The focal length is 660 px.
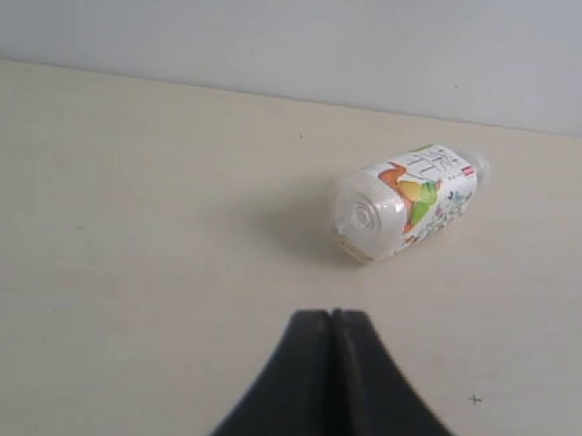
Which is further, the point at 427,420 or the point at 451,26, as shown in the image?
the point at 451,26

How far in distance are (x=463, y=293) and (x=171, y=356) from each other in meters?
0.233

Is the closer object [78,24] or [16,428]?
[16,428]

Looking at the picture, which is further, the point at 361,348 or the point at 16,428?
the point at 16,428

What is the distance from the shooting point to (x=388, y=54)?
2.259ft

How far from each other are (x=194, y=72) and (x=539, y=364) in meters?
0.413

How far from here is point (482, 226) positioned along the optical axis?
58.9 cm

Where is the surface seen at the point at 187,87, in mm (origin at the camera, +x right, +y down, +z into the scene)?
(-101, -129, 650)

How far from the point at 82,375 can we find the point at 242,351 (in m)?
0.090

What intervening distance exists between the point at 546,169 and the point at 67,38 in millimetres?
517

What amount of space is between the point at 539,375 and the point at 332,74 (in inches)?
14.73

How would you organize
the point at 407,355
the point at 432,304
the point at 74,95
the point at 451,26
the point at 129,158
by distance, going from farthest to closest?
the point at 451,26 → the point at 74,95 → the point at 129,158 → the point at 432,304 → the point at 407,355

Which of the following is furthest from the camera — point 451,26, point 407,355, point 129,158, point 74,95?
point 451,26

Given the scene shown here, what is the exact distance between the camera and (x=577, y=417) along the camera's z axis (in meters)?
0.431

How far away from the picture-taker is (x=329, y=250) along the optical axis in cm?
50.1

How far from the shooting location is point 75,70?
0.614 metres

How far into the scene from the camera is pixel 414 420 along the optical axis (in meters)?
0.082

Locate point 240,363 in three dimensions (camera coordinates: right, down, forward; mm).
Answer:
(-29, 84, 393)

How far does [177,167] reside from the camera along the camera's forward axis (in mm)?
533

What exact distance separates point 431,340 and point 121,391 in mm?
208

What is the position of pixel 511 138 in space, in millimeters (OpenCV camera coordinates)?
(264, -95, 772)

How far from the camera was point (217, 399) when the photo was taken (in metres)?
0.369

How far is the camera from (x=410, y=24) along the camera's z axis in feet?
2.199
